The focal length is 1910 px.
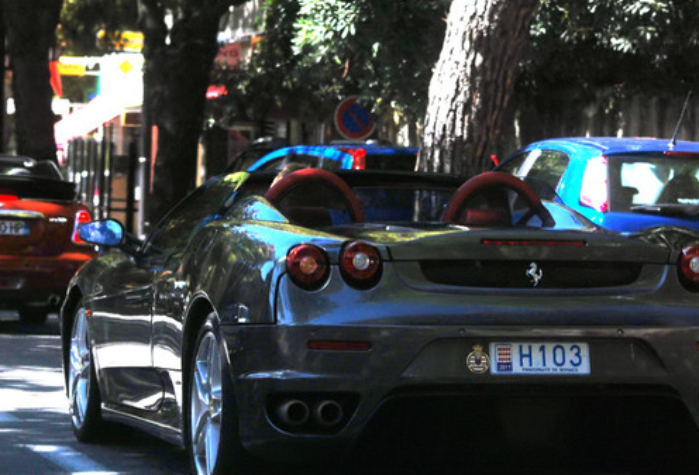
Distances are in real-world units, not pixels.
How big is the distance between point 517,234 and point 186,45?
21163 millimetres

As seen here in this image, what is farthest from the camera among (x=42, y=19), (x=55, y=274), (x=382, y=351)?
(x=42, y=19)

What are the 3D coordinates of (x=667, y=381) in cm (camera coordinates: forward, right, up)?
(669, 112, -51)

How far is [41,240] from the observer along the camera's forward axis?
54.6 feet

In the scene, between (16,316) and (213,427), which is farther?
(16,316)

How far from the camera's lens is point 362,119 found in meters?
28.8

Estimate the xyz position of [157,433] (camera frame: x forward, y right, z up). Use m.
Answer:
(8.05, -0.81, -0.82)

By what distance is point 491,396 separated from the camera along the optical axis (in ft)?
21.6

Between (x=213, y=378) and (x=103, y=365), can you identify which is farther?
(x=103, y=365)

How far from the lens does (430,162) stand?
46.1ft

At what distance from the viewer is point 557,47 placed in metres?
25.8

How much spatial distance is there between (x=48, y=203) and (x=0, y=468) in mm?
8776

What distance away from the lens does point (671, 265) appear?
6870mm

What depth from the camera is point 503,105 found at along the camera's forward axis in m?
13.9

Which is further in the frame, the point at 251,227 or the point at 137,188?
the point at 137,188

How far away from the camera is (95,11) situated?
44607 millimetres

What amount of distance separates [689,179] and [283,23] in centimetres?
1585

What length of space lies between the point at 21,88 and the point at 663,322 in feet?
77.7

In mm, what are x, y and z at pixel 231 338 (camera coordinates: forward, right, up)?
(6789, -418, -360)

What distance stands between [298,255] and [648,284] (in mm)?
1261

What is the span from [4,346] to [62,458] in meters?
6.70

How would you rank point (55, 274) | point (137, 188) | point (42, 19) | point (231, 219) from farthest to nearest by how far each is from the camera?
point (137, 188) → point (42, 19) → point (55, 274) → point (231, 219)

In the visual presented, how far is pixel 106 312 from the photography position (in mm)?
8943
